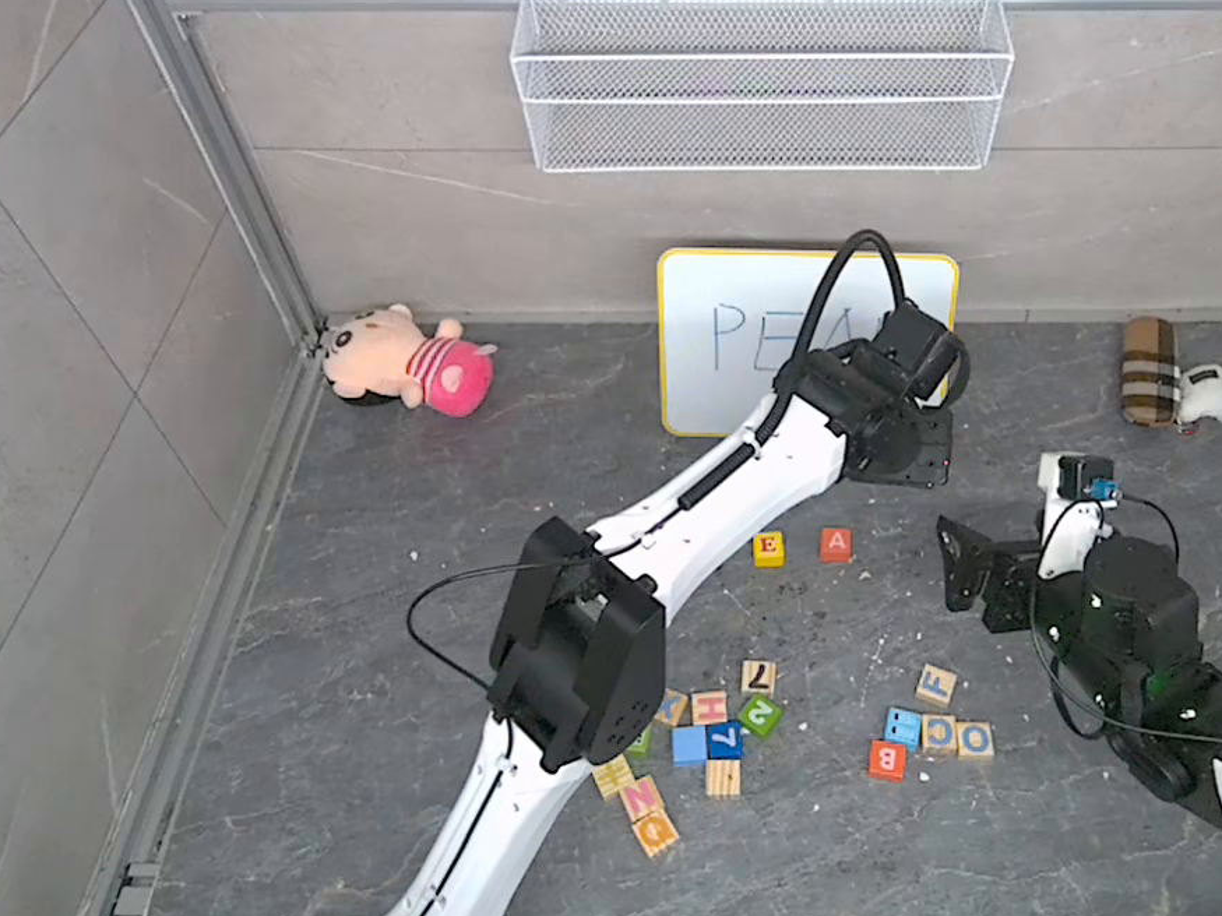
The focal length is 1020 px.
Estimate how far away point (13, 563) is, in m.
0.78
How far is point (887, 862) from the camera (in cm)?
84.0
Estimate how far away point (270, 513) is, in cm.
108.3
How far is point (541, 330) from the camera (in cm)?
123.7
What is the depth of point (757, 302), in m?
1.03
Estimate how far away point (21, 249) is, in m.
0.79
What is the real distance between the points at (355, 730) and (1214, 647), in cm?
80.0
